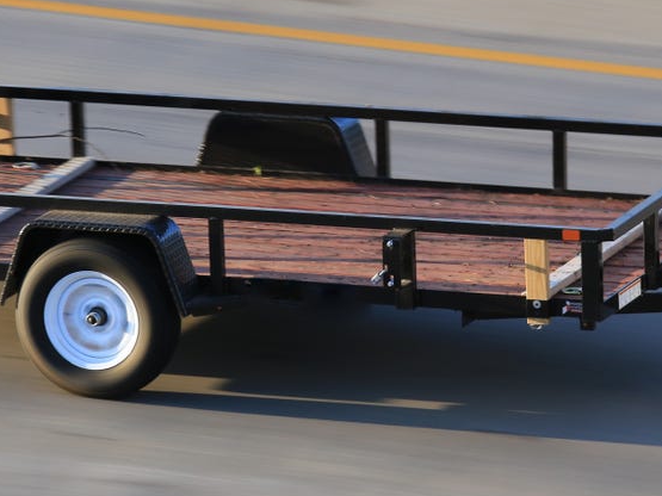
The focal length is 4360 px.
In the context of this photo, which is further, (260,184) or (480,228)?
(260,184)

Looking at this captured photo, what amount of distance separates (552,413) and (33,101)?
9.34m

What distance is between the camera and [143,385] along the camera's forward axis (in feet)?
59.2

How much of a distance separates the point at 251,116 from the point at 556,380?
2629mm

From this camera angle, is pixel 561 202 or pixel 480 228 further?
pixel 561 202

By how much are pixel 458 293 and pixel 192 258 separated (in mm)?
1749

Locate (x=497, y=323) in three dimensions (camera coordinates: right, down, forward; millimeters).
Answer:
(785, 356, 20482)

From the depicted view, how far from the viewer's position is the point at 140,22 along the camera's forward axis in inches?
1195

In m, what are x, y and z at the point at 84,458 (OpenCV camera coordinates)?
(-0.97, 0.83, 17.11)

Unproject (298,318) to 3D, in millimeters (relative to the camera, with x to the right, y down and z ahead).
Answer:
(-150, 331, 20317)

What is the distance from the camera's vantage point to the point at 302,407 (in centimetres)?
1832

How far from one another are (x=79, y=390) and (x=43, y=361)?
195 mm

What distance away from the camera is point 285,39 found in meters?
29.8

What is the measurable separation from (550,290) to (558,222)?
235 centimetres

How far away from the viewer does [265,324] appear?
66.2 ft

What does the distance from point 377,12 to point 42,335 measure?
42.5 feet

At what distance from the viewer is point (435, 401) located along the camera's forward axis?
18502mm

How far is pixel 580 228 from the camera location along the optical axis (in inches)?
684

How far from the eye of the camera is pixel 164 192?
67.3 ft

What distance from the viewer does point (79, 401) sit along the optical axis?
59.9ft
